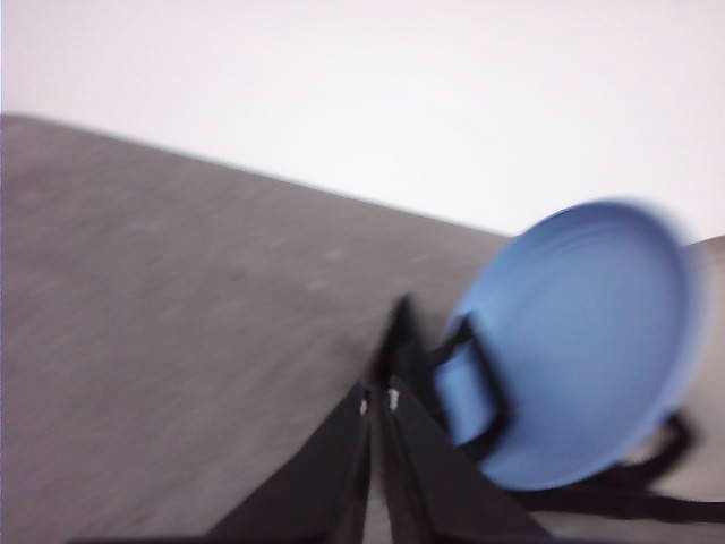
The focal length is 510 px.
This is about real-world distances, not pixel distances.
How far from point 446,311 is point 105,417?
1.015ft

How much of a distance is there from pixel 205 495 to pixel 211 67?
0.548 m

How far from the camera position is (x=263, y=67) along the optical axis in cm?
65.2

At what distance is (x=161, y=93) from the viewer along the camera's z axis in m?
0.661

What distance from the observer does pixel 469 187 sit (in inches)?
29.38

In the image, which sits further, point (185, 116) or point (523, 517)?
point (185, 116)

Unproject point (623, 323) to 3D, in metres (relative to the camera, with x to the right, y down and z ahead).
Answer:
(0.147, 0.031, 0.310)

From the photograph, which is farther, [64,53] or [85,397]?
[64,53]

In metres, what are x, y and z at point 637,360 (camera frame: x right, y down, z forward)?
(0.144, 0.050, 0.287)

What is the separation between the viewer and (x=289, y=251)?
507 millimetres

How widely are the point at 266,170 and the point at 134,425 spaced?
0.479 metres

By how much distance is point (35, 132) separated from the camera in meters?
0.607

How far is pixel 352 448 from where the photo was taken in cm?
9.0

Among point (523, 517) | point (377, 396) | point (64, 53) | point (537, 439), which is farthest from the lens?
point (64, 53)

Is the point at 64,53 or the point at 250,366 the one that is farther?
the point at 64,53

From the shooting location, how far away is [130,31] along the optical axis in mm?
625

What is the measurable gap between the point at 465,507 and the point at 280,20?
0.658m

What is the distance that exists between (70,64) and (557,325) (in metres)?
0.649

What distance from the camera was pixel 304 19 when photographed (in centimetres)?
62.4

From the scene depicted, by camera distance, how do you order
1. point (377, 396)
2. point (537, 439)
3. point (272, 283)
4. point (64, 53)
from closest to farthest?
point (377, 396), point (537, 439), point (272, 283), point (64, 53)

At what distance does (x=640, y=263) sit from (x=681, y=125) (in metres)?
0.537

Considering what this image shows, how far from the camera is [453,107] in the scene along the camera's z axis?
691mm

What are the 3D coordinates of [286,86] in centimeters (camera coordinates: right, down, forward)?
(-11.7, -23.7, 66.4)
